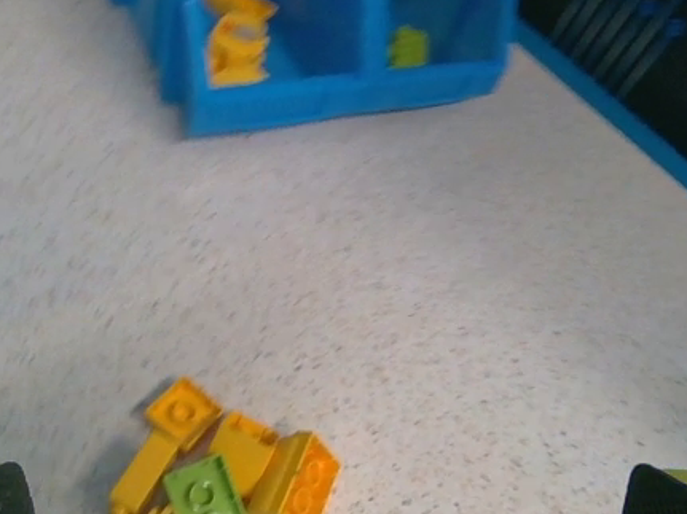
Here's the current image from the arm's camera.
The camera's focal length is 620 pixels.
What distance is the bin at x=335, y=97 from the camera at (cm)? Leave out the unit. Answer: 50.0
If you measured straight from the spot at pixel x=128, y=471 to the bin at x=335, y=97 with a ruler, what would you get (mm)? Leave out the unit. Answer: 326
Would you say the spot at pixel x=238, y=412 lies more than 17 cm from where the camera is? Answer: Yes.
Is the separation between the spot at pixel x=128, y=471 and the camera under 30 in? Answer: Yes.
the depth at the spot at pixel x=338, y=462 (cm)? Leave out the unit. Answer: 35.8
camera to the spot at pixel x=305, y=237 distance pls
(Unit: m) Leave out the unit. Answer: 0.456
